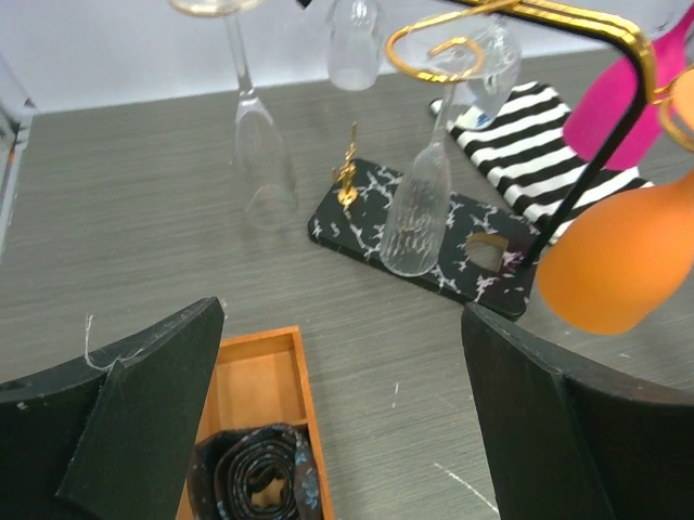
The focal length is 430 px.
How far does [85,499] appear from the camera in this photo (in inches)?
2.95

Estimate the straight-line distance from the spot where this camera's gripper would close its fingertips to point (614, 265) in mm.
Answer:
209

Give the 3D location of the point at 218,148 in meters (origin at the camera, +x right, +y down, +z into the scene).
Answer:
(-0.180, -0.158, 0.591)

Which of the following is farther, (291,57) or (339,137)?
(291,57)

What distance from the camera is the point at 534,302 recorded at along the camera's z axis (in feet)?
1.566

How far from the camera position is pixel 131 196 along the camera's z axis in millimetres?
540

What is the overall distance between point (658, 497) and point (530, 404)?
0.034m

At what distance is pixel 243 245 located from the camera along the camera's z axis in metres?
0.505

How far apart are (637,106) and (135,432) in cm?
35.6

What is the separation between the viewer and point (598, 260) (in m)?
0.275

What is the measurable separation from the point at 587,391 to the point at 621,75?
410mm

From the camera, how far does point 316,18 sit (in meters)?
0.623

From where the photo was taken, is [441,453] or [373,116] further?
[373,116]

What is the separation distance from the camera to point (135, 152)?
1.913 ft

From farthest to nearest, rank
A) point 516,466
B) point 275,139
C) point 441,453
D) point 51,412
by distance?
1. point 441,453
2. point 275,139
3. point 516,466
4. point 51,412

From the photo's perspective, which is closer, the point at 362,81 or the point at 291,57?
the point at 362,81

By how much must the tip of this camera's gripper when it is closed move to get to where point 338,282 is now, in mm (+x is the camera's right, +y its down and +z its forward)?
(-7, 6, 334)

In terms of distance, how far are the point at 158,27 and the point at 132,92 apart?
0.115m

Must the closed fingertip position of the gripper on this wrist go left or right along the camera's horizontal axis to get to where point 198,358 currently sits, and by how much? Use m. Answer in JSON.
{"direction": "left", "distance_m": 0.042}

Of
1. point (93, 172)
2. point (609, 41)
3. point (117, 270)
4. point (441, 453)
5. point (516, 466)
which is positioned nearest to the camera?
point (516, 466)

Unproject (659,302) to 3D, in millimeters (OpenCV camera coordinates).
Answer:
(206, 27, 276)

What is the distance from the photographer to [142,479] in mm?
93

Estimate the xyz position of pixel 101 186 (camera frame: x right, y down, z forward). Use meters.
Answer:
(-0.319, -0.098, 0.547)

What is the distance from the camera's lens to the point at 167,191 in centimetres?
54.6

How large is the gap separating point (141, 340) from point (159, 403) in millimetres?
16

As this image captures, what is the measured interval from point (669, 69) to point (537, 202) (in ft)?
0.662

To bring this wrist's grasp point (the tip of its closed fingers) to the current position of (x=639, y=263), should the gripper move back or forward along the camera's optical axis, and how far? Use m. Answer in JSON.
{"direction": "forward", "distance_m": 0.109}
